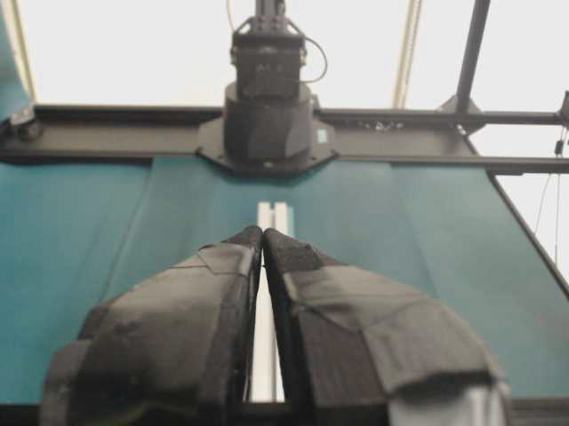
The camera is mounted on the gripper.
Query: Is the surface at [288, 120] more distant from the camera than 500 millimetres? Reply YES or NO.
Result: YES
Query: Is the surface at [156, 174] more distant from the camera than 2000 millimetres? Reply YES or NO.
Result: NO
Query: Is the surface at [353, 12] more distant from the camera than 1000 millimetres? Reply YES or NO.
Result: YES
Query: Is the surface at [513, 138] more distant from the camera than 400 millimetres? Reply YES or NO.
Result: YES
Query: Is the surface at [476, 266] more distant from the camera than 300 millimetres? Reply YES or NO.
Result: YES
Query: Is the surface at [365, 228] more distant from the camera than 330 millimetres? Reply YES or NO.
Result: YES
